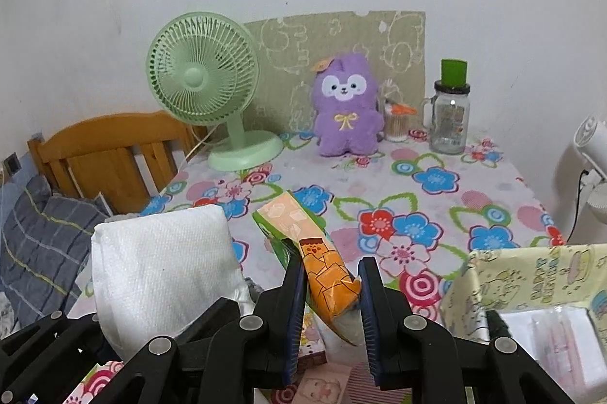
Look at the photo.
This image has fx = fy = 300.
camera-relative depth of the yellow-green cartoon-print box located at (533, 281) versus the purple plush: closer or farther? closer
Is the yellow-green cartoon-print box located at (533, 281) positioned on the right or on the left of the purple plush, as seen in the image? right
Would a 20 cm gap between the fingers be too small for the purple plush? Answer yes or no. No
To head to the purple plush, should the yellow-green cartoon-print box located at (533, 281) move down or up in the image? up
